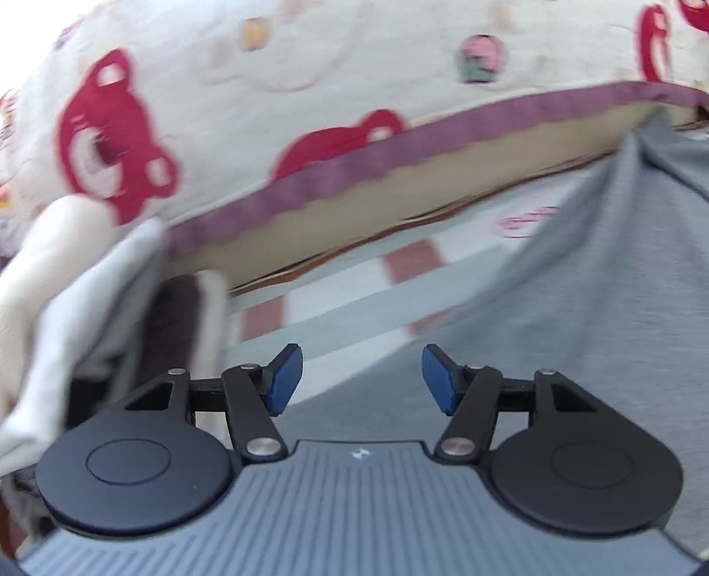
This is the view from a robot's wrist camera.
Question: Would you say the spot at (192,273) sits under 60 cm away from the camera?
1: Yes 2: No
Answer: 1: Yes

Question: Let me know whether the spot at (330,283) is farther from the camera than 21 cm.
1: No 2: Yes
Answer: 2: Yes

Question: How long would a straight line from the spot at (330,283) to the spot at (587,106) be?
1: 27 cm 2: 49 cm
Answer: 2: 49 cm

Question: How far from the camera would you say the spot at (357,116) is?
1: 38 cm 2: 24 cm
Answer: 1: 38 cm

Question: For this image, is the spot at (368,175) less than 90 cm away from the camera?
1: No 2: Yes
Answer: 2: Yes

